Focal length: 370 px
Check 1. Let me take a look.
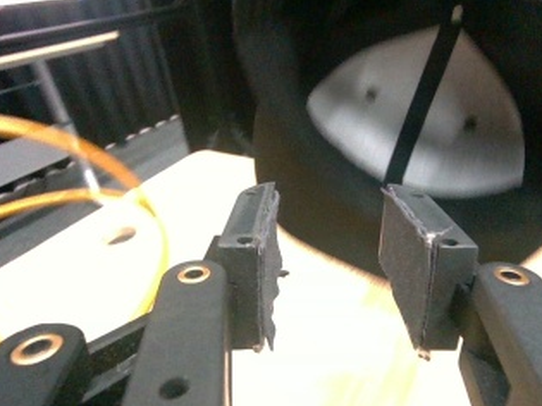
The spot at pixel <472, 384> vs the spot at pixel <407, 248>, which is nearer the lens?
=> spot at pixel <472, 384>
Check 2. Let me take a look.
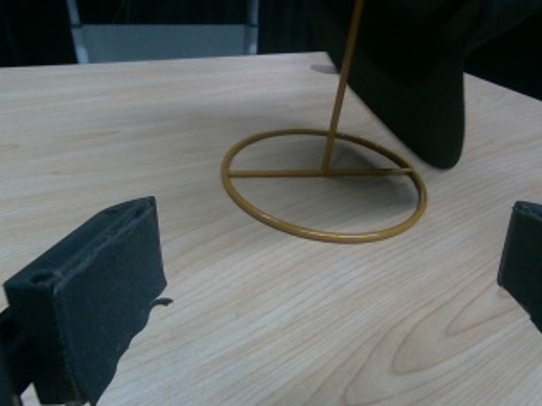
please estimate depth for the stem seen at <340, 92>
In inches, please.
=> 10.0
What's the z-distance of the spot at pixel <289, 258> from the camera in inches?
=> 8.5
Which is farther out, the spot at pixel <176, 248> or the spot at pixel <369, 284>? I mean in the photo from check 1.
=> spot at pixel <176, 248>
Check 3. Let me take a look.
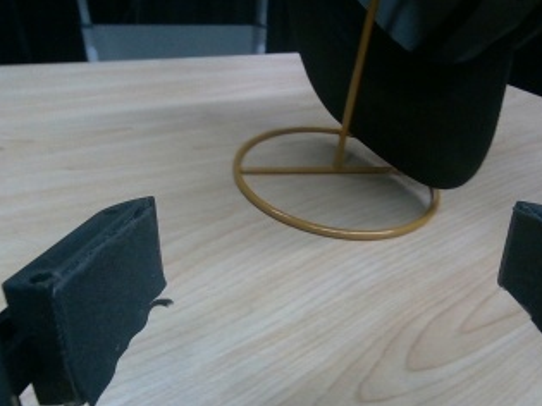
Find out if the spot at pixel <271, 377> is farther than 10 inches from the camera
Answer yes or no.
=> no
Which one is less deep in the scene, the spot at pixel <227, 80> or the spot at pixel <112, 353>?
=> spot at pixel <112, 353>
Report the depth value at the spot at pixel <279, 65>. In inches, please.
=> 21.0
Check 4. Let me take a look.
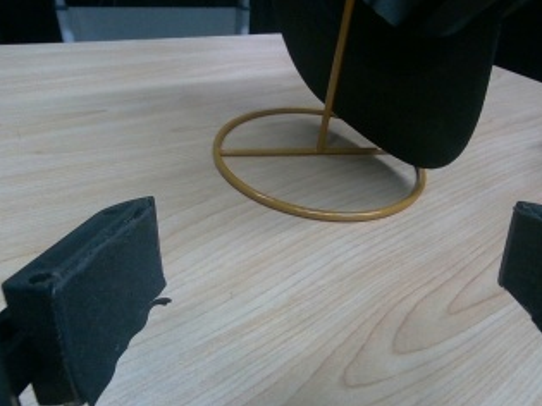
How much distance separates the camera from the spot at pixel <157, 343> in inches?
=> 6.0
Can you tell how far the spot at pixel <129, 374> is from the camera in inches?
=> 5.6
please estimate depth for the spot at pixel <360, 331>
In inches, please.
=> 6.4
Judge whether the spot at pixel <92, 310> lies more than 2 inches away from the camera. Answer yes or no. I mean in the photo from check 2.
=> yes
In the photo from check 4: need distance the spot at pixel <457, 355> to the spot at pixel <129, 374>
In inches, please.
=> 5.3
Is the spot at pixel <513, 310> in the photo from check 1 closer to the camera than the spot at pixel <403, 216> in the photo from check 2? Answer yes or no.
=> yes
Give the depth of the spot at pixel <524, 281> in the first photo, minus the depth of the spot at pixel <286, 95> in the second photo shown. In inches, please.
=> -14.7
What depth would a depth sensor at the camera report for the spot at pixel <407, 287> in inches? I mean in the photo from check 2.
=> 8.0
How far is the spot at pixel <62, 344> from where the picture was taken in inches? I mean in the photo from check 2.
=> 2.4
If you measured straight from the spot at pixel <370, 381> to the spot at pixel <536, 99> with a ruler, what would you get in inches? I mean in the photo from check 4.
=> 18.8
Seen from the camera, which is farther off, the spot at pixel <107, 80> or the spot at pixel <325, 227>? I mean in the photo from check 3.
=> spot at pixel <107, 80>
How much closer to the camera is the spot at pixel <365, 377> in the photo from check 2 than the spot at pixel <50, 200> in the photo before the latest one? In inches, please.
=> 3.2
